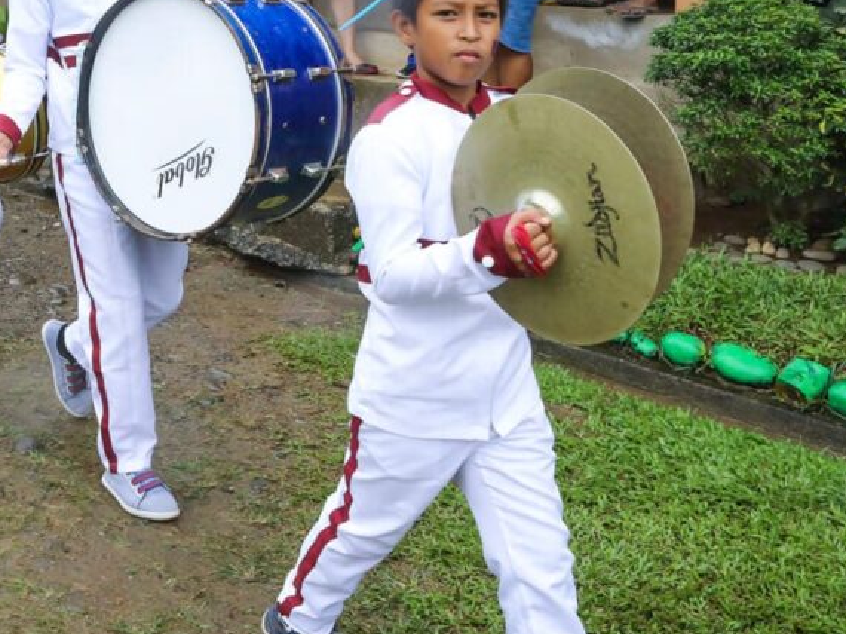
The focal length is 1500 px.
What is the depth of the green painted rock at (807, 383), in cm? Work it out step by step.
Opposite edges: (780, 369), (826, 391)
True span: about 17.8 cm
Span in the image = sqrt((826 - 780)^2 + (391 - 369)^2) = 51 px
Depth = focal length * true span / span in the image = 1500 * 17.8 / 51 = 523.5 cm
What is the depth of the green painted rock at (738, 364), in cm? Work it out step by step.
Opposite edges: (709, 354), (776, 377)
True span: about 25.4 cm
Span in the image = sqrt((776 - 709)^2 + (377 - 354)^2) = 71 px
Depth = focal length * true span / span in the image = 1500 * 25.4 / 71 = 536.6 cm
